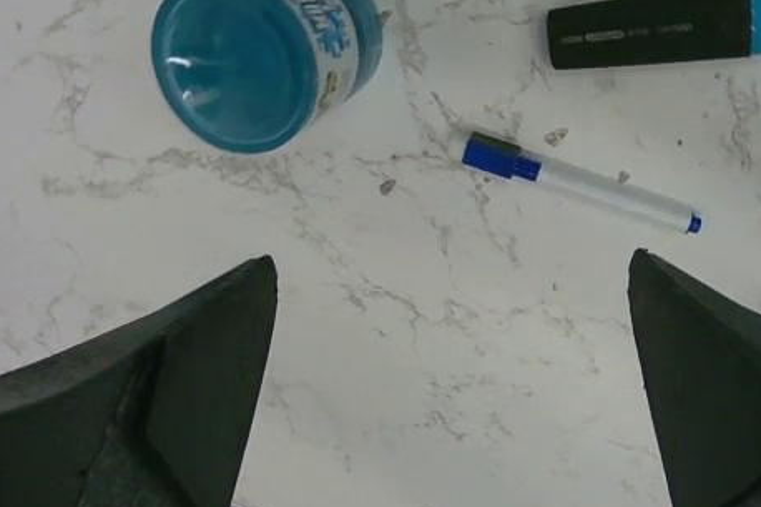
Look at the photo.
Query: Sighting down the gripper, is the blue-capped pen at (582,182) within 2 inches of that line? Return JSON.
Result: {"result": false}
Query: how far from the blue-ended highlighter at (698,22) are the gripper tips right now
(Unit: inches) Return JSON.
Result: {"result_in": 5.7}
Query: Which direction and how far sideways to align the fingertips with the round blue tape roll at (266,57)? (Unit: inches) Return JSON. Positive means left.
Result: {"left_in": 2.5}
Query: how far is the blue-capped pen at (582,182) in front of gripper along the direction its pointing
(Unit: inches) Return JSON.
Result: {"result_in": 4.0}
